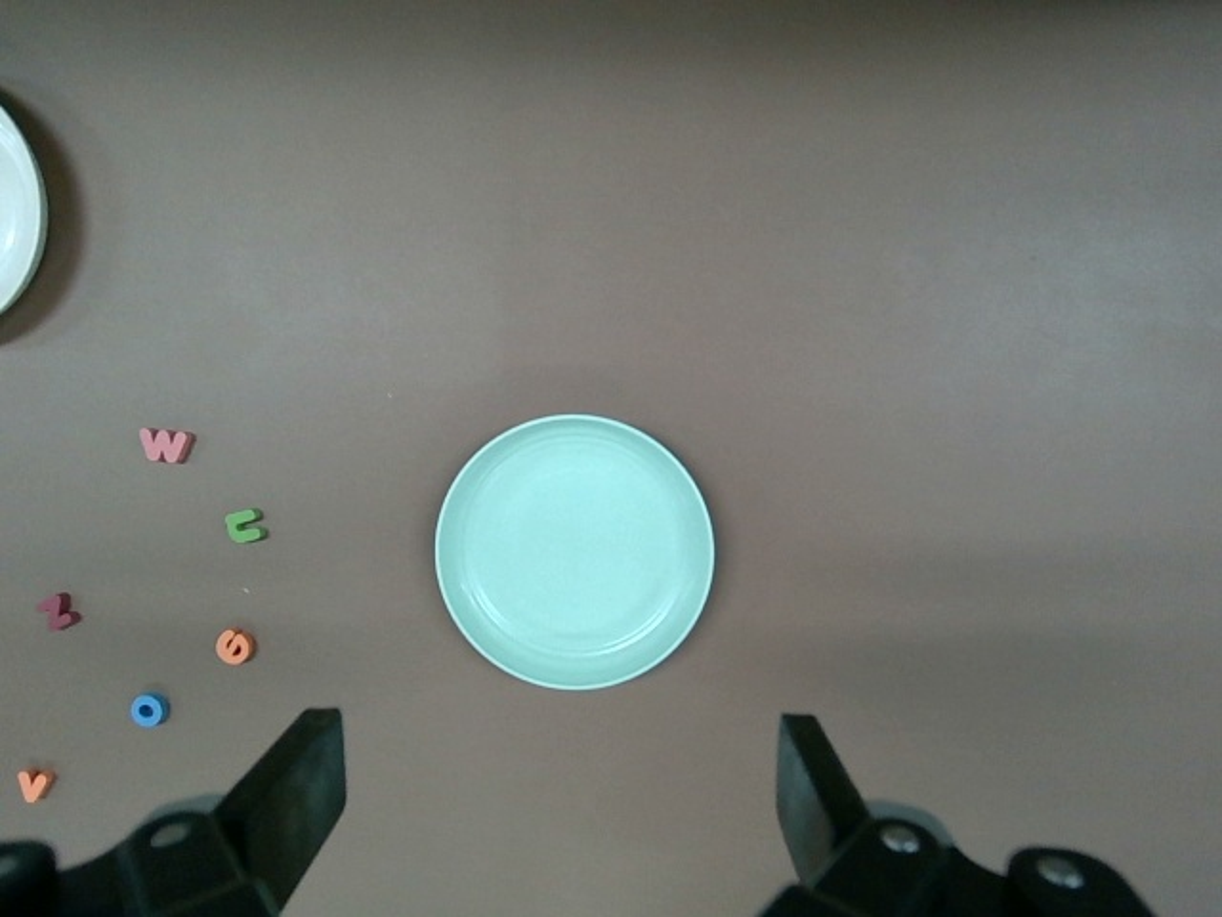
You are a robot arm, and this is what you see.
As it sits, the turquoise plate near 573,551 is 1.8 cm tall.
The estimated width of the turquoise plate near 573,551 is 19.8 cm.
